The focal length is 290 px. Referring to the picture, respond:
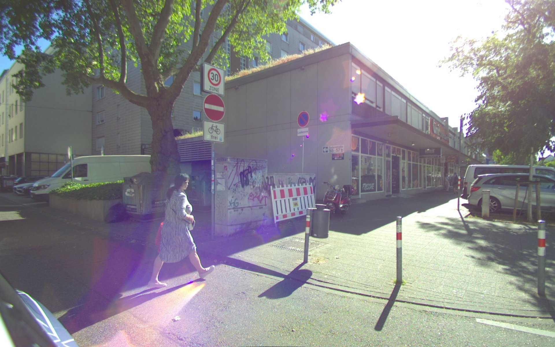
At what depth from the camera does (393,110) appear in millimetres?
18169

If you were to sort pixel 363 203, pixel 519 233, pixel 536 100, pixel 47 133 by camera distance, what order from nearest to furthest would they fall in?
pixel 519 233, pixel 536 100, pixel 363 203, pixel 47 133

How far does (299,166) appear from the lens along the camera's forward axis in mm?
14778

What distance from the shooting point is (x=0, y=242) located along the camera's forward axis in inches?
273

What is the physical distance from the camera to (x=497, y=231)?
23.3 ft

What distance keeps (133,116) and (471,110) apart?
86.3 feet

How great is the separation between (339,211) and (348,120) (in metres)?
5.44

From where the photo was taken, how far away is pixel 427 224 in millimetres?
7981

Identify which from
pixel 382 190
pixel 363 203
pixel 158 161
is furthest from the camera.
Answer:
pixel 382 190

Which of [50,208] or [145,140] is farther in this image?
[145,140]

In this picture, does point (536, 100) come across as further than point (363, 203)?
No

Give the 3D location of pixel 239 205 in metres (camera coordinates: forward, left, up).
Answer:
(6.92, 0.81, -0.77)

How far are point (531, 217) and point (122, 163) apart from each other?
19495 millimetres

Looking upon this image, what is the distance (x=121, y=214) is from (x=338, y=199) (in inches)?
290

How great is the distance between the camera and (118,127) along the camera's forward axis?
28.7m

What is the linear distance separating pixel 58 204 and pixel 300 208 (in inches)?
459

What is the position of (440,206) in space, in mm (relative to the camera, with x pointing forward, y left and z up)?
(13010, -7559, -1469)

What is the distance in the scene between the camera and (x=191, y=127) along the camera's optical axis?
2985 centimetres

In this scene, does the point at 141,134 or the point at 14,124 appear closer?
the point at 141,134

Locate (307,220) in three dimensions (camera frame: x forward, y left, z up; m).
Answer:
(8.91, -1.07, -1.43)

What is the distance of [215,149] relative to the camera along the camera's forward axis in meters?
19.2

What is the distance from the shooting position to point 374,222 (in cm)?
836

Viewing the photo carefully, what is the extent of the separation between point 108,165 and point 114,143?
14.2 m
